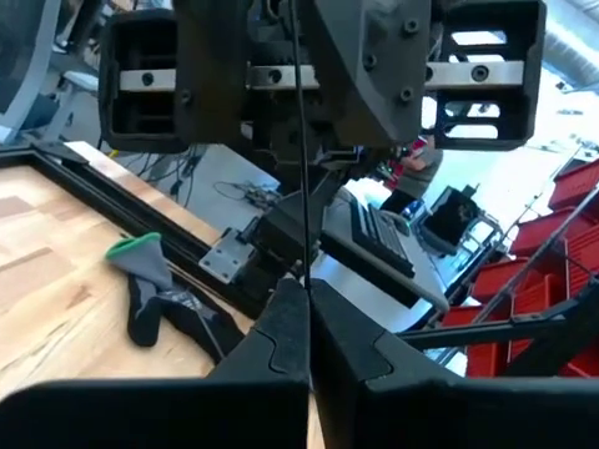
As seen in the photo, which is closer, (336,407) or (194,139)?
(336,407)

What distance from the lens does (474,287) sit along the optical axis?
251.9cm

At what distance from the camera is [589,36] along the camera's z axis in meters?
3.460

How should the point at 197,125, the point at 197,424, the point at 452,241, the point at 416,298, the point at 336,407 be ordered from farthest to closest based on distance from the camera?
the point at 452,241 → the point at 416,298 → the point at 197,125 → the point at 336,407 → the point at 197,424

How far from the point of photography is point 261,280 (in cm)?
56.1

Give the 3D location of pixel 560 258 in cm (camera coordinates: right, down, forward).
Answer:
(127.6, 16.8, 205.6)

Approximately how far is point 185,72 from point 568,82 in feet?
14.235

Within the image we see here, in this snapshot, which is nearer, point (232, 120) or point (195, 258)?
point (232, 120)

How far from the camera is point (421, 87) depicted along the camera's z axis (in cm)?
15.1

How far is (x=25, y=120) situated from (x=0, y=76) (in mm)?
152

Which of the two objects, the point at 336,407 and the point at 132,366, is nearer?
the point at 336,407

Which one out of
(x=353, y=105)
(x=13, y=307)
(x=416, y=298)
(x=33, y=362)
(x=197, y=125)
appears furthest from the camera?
(x=416, y=298)

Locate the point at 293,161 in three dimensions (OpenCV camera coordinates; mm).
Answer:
(-3, -28, 179)

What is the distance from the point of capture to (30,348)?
0.318 metres

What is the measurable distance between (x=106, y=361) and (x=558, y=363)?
56.6 cm

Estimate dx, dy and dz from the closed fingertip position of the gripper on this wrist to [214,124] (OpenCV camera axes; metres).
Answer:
(-0.038, -0.061, 0.054)

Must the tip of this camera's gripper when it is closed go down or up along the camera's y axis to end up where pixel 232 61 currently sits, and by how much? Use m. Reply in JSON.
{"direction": "up", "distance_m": 0.083}

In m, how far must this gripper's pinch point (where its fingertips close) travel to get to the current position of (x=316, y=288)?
0.013

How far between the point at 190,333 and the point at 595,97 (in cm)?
421.4

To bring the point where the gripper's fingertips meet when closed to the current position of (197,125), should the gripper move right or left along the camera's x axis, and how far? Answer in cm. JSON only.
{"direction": "left", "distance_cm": 4.4}

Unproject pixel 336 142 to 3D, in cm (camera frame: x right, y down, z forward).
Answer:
(1.5, -3.5, 17.5)

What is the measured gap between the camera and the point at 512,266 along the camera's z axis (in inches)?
91.68

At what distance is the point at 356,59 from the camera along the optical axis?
131 mm

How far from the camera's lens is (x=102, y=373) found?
0.341 metres

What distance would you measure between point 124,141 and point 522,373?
608 millimetres

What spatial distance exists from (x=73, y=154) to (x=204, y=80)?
0.543 metres

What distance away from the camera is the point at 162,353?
40.3cm
